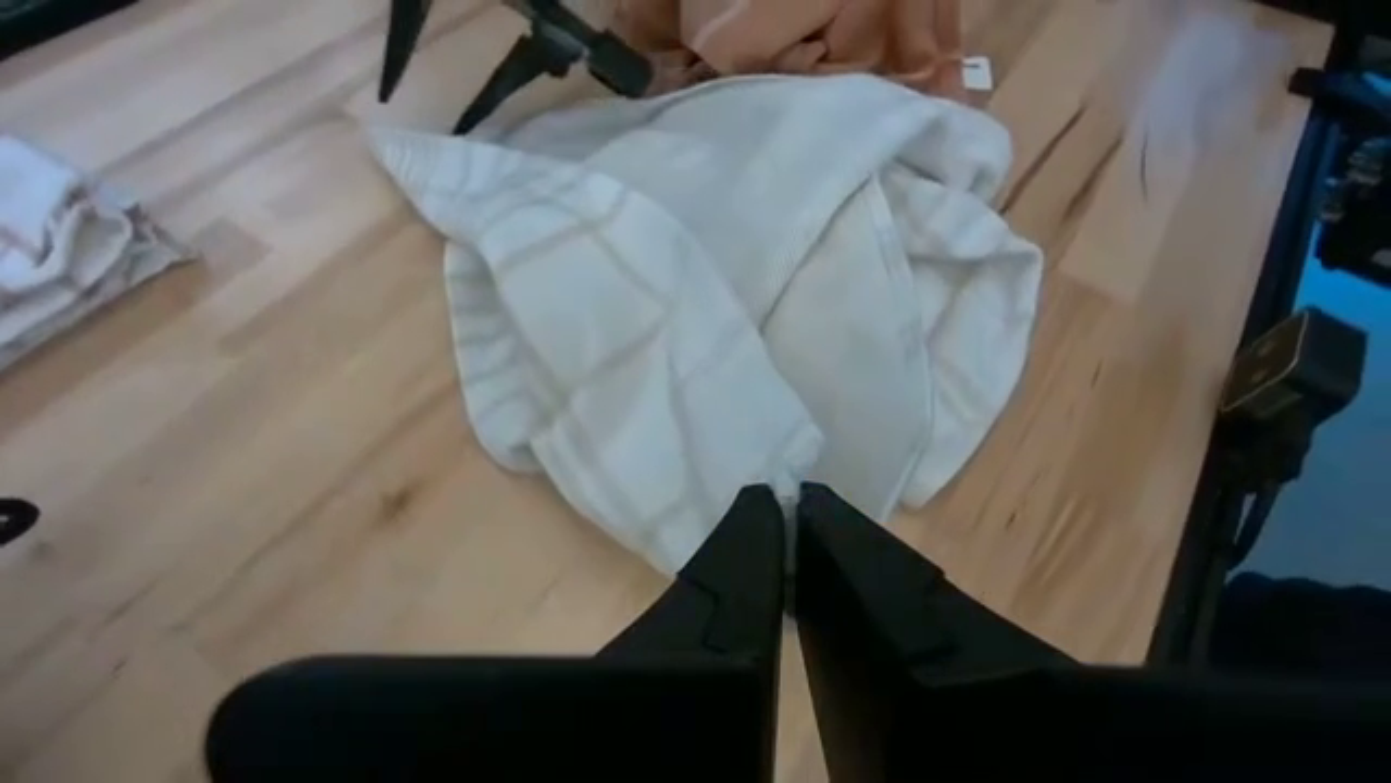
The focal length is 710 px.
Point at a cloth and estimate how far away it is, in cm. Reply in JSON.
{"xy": [742, 272], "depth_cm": 31.7}
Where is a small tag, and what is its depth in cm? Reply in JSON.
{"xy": [979, 75], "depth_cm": 48.8}
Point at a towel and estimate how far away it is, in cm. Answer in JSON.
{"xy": [707, 40], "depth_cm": 40.9}
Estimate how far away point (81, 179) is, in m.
0.373
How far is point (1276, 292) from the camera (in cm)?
38.9
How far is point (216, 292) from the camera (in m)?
0.357
